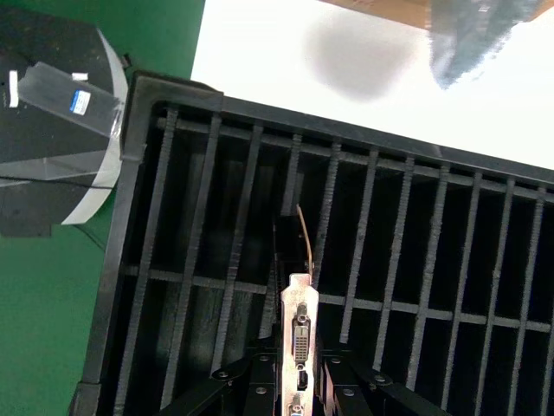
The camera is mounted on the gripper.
Query: Give the depth of the ribs seen at (x=358, y=250) relative to the camera. No need to be exact. Don't use digits.
Result: thirty-three centimetres
Query: Let me know the depth of pixel (x=531, y=199). No need to be exact. Don't use digits.
Result: thirty-seven centimetres
Query: For pixel (x=68, y=230) and pixel (x=507, y=246), whose distance to the camera is larger?
Result: pixel (x=68, y=230)
Query: I want to know how far pixel (x=467, y=55) is from the camera. No need to be exact. Don't use digits.
Result: twenty centimetres
Query: What is the Euclidean distance between pixel (x=41, y=289) and the ribs seen at (x=358, y=250)? No need to be exact. Don't use digits.
Result: one hundred ten centimetres
Query: So how far away from us is pixel (x=467, y=393) in this picture? No need to be exact. Don't use digits.
Result: thirty-six centimetres
Query: Let me know the depth of pixel (x=41, y=289). No need to be exact. Don't use digits.
Result: one hundred four centimetres
